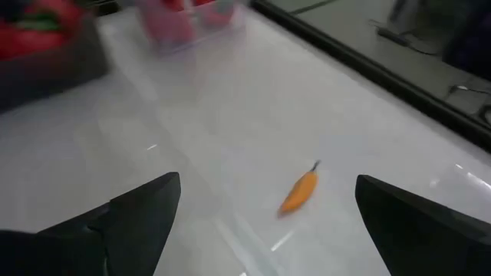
1. Forward distance along the gripper's pointing direction, fingertips to the orange chili at pixel (298,190)? (in cm) Tell me briefly.
Approximately 10.8 cm.
2. The orange chili at pixel (298,190) left of the gripper?
No.
3. In the wrist camera, up or down from the end effector centerline, how far is the orange chili at pixel (298,190)? (in cm) Tell me briefly.
7.3 cm down.
